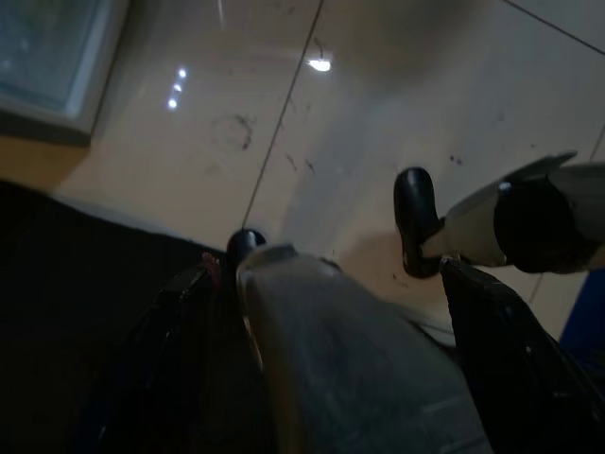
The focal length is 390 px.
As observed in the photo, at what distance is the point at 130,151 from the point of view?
574 millimetres

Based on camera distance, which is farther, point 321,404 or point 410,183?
point 410,183

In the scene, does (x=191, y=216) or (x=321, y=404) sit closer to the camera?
(x=321, y=404)

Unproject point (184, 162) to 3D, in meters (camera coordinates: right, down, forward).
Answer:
(-0.187, -0.099, 0.596)

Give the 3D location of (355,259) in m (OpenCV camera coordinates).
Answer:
(0.084, 0.056, 0.647)

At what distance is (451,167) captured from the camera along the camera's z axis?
651 mm

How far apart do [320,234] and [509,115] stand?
0.38m

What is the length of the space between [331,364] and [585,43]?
0.78 m

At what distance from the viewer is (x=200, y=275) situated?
97 mm

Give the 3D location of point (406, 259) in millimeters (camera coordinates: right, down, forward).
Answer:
(168, 56, 647)

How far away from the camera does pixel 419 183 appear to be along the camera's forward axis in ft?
2.04

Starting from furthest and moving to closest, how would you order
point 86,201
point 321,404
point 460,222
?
1. point 86,201
2. point 460,222
3. point 321,404

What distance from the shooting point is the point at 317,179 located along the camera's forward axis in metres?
0.63

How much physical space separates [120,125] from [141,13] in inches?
6.13

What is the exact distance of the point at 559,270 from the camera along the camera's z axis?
31.4 centimetres

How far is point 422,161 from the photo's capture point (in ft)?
2.12

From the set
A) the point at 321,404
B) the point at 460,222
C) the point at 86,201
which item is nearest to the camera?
the point at 321,404

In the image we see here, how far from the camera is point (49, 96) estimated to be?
1.363 feet

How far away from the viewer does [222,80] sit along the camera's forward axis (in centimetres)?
59.0

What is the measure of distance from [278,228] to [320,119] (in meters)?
0.19

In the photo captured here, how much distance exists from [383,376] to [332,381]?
1.6 cm

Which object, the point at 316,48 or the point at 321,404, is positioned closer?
the point at 321,404

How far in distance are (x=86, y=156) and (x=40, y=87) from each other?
0.570 ft
